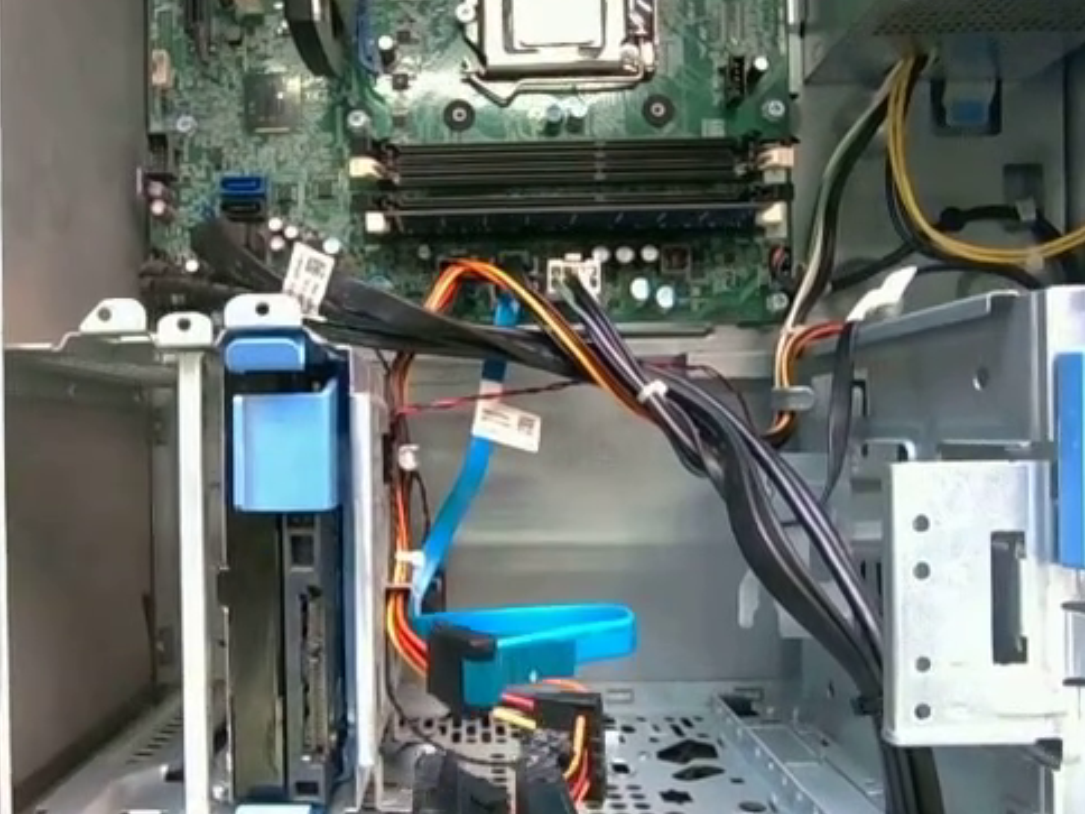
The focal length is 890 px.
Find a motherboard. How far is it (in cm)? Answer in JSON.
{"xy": [532, 84], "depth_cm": 33.4}
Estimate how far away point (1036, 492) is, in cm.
18.7
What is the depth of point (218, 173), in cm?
33.9
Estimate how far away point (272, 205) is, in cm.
33.9
